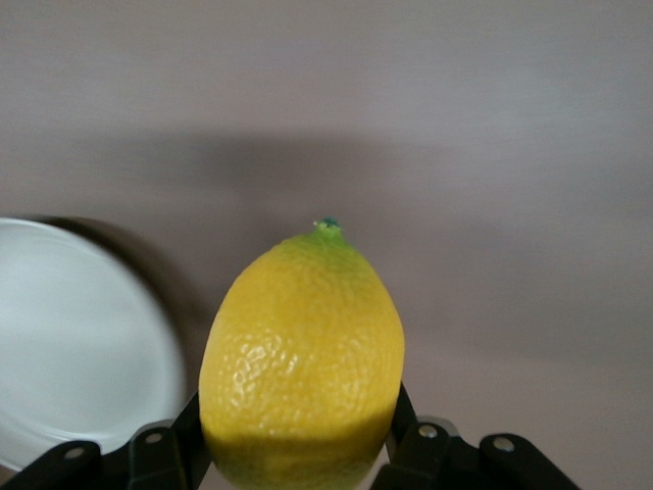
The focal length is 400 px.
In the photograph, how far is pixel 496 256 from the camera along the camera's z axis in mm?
242

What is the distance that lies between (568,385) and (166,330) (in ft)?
0.899

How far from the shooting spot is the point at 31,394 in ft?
0.971

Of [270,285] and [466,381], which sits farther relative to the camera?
[466,381]

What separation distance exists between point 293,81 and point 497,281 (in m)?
0.173

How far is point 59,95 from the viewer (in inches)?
9.66

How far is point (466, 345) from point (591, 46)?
0.186 metres

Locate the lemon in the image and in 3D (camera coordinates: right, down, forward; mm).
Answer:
(302, 357), at (-7, 30, 106)

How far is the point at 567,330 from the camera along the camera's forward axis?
250 mm

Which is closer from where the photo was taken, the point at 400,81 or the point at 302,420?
the point at 302,420

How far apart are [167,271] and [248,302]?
17.5 centimetres

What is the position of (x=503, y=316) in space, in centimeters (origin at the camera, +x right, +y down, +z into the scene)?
(11.2, 4.5, 25.2)

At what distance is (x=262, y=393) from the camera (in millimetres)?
105

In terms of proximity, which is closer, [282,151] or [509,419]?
[282,151]

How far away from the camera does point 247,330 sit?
11.1 cm

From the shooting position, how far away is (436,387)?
27.0 cm

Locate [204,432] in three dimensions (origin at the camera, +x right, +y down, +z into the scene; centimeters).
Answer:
(-3.8, 5.6, 11.9)

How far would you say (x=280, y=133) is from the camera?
237mm
